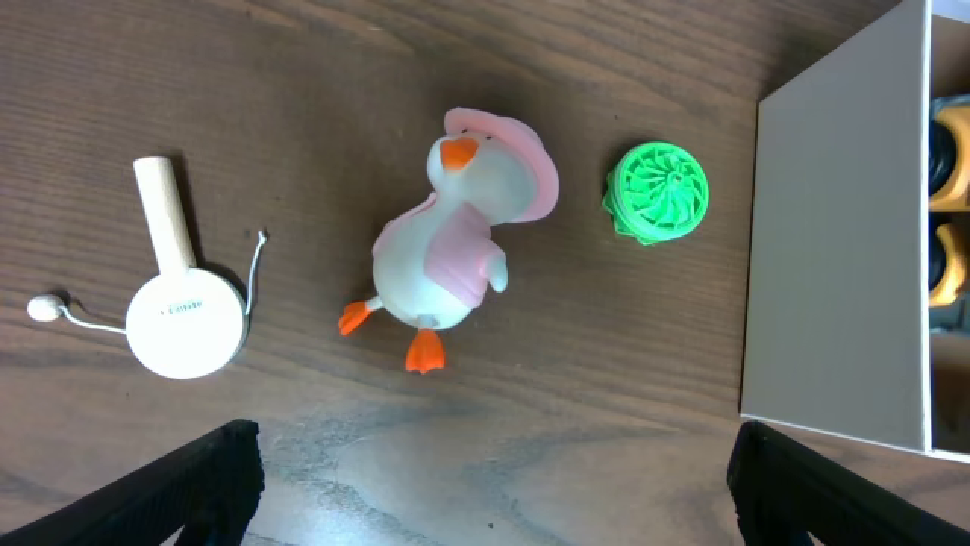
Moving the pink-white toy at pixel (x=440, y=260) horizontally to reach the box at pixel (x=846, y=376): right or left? right
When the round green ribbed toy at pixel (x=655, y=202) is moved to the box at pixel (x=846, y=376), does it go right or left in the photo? right
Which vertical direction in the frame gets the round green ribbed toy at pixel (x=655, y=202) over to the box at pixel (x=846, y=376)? down
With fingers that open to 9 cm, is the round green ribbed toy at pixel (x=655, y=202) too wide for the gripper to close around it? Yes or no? No
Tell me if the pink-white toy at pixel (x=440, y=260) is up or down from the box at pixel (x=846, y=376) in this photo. up
